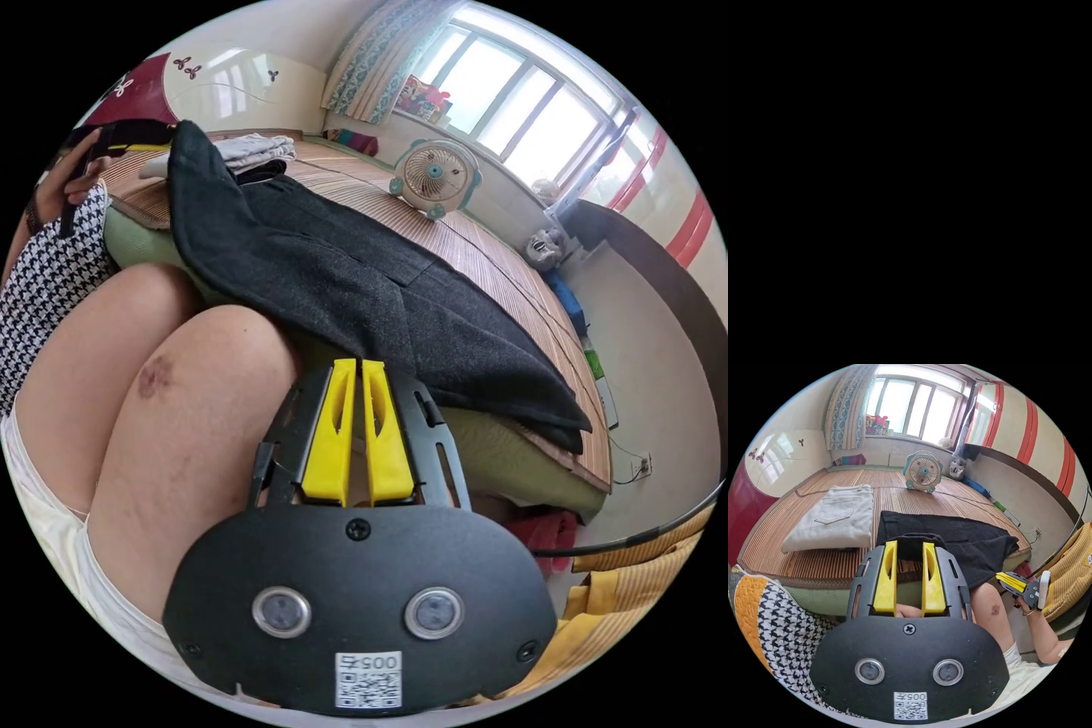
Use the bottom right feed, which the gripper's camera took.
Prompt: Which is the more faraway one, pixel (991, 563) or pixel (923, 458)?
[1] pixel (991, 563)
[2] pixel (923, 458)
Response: 2

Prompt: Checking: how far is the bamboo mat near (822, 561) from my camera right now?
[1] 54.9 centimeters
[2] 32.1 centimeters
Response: 2

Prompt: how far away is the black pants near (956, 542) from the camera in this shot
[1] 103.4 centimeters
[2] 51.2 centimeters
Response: 2

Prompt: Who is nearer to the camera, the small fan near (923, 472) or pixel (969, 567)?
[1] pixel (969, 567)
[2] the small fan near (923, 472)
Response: 1

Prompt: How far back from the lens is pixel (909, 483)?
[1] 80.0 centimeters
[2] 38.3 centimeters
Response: 1

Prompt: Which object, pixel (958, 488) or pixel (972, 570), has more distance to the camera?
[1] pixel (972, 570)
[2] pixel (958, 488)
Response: 2

